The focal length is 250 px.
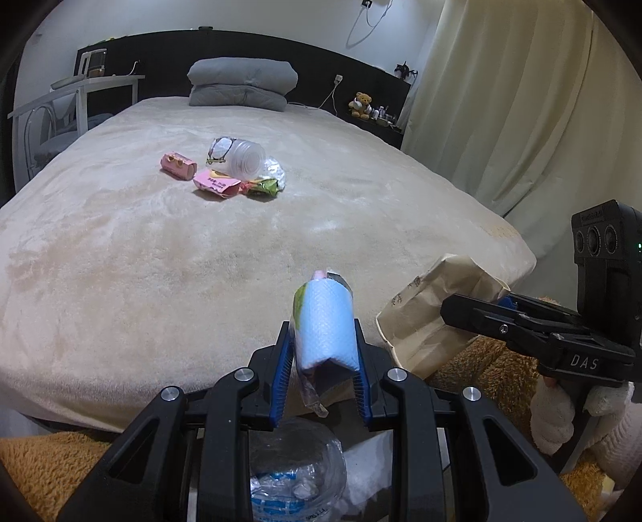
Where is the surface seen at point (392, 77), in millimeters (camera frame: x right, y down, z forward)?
(674, -1836, 1801)

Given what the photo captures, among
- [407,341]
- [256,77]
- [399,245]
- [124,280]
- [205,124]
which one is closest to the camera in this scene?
[407,341]

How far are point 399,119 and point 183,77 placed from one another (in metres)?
1.984

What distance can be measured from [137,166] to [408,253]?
49.0cm

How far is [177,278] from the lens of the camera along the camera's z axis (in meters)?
0.204

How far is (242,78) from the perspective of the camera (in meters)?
1.093

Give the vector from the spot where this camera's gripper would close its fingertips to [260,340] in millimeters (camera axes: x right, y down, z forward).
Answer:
(-53, 28, 74)

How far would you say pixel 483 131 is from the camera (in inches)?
47.36

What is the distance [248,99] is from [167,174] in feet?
4.069

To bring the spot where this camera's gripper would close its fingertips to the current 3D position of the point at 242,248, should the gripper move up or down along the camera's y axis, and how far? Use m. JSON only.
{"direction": "up", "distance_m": 0.055}

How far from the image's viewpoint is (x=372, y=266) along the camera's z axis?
1.007 feet

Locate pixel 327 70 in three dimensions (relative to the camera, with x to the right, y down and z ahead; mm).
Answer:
(44, -1647, 1584)

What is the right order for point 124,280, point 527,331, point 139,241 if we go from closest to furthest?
1. point 527,331
2. point 124,280
3. point 139,241

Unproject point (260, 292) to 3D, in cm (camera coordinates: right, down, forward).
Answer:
(-6.0, 2.3, 23.3)

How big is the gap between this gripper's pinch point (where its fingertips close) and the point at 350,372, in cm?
5.0

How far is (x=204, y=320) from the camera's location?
7.64 inches

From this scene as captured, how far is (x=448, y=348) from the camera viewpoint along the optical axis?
0.446 feet

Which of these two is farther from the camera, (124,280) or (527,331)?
(124,280)

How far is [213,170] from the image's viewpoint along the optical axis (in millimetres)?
325

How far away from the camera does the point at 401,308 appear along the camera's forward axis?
0.528 feet

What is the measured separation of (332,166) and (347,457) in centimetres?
72.4

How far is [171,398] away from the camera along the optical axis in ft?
0.198

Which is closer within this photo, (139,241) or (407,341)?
(407,341)

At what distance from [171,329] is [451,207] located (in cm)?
65.8

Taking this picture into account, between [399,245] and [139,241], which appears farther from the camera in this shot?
[399,245]

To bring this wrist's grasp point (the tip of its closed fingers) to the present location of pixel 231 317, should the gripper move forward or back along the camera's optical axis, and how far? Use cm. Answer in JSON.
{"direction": "forward", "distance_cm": 7.6}

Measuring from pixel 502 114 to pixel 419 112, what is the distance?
33.61 inches
